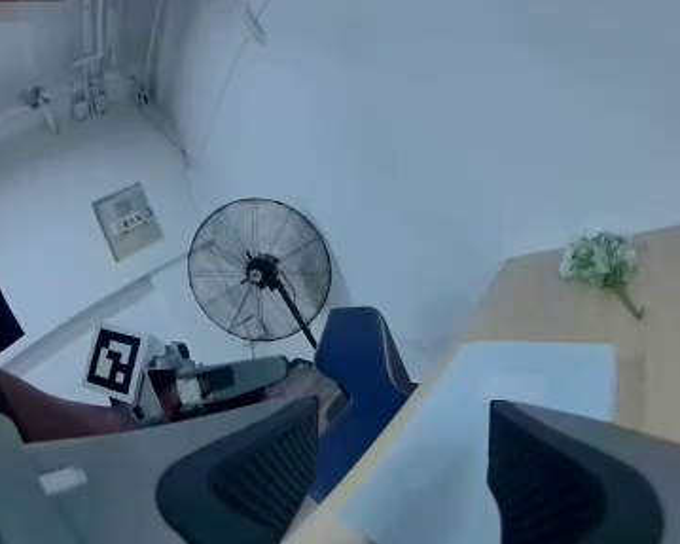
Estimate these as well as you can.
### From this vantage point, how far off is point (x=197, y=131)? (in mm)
Point (x=197, y=131) sits about 2344 millimeters away.

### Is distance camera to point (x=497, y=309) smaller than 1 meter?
yes

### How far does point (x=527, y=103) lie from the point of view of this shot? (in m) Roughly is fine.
I'd estimate 0.58 meters.

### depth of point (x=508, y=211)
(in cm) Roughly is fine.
77 centimeters from the camera.

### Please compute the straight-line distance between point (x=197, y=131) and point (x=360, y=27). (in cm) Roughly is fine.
I'd say 202 centimeters.

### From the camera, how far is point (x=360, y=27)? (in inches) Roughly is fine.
I'd estimate 34 inches.

